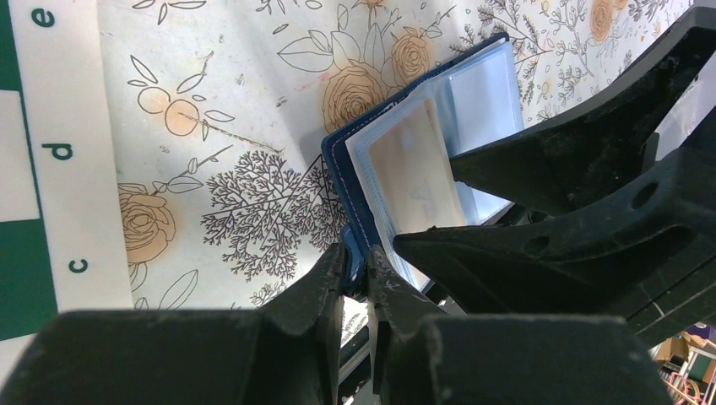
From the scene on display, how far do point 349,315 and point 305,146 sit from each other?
0.095 m

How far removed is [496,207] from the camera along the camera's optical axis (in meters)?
0.246

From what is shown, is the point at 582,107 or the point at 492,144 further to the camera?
the point at 492,144

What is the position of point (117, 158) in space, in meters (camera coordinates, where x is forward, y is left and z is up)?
(0.119, 0.080, 0.016)

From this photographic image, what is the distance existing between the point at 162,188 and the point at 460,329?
0.126m

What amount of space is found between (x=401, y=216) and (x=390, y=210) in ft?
0.033

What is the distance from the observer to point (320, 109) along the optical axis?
0.160 metres

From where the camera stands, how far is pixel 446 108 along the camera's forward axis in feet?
0.636

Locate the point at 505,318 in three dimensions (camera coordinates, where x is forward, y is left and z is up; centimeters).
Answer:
(3.4, -1.4, -1.1)

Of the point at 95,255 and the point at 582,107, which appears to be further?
the point at 582,107

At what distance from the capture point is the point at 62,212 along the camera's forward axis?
0.367 feet

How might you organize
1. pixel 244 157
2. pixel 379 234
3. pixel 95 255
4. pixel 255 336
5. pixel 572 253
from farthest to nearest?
1. pixel 379 234
2. pixel 244 157
3. pixel 95 255
4. pixel 572 253
5. pixel 255 336

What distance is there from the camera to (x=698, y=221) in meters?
0.073

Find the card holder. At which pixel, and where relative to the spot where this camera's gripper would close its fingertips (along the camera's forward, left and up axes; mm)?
[338,186], offset (3, 7, 27)

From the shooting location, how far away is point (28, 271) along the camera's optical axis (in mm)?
110

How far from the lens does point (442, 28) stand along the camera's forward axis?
19.3 cm

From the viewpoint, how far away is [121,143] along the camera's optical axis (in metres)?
0.119

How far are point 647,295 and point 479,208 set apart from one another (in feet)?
0.479
